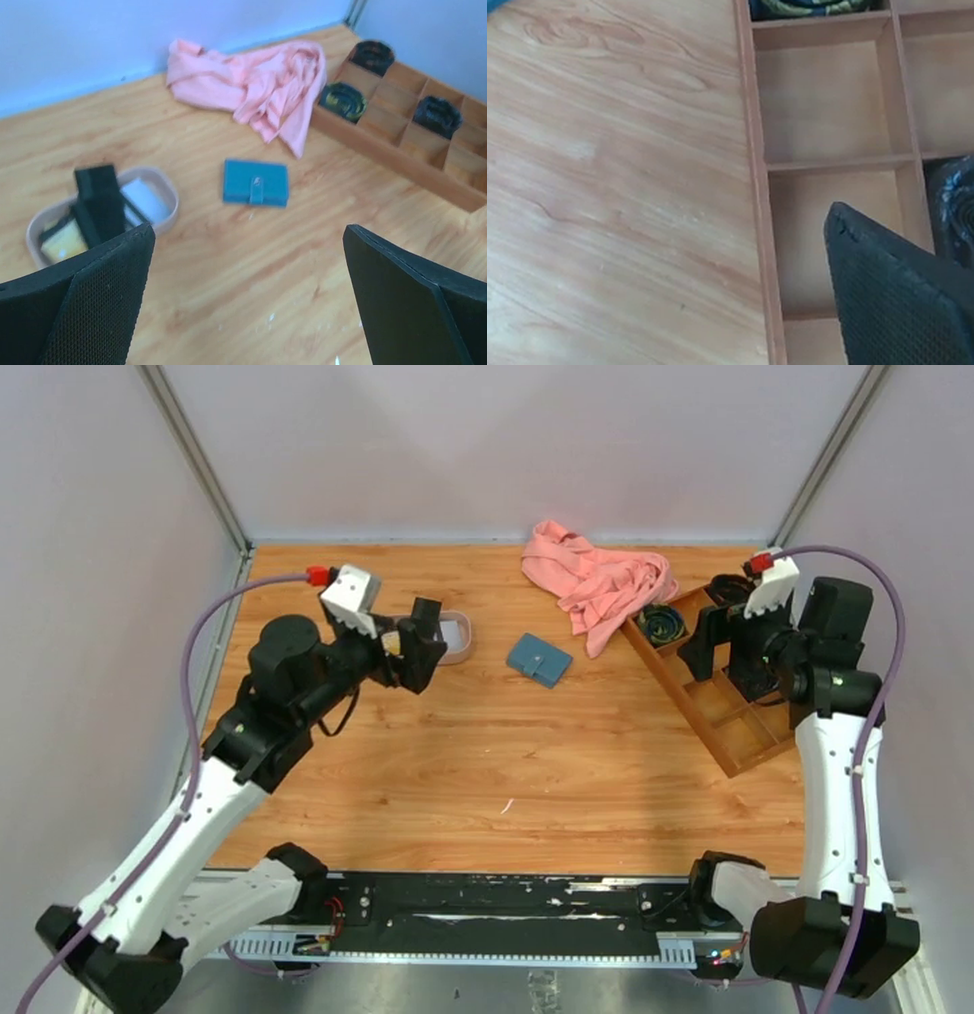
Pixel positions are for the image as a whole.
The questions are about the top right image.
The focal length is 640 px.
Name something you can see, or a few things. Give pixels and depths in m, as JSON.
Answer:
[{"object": "wooden box", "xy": [820, 100], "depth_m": 0.408}]

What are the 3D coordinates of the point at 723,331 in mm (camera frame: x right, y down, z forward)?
(-5, 89, 396)

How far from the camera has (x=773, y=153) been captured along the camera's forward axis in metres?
0.403

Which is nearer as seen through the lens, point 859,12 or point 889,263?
point 889,263

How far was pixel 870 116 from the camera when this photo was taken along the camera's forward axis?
0.407 metres

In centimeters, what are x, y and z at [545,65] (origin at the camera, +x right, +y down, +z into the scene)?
(-12.4, -7.8, 41.2)

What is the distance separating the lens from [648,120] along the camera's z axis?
1.342 feet

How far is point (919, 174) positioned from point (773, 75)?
0.364 ft

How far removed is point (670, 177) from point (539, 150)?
87mm

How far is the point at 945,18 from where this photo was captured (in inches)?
15.44

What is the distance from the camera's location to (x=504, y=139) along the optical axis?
405 millimetres

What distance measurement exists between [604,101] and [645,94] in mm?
27

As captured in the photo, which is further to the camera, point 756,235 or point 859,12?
point 756,235

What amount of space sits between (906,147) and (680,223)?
5.53 inches

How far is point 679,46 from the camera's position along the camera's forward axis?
1.361 ft

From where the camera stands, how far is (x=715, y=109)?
41.1 centimetres

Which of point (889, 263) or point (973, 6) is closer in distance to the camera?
point (889, 263)

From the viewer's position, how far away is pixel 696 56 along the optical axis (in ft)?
1.360
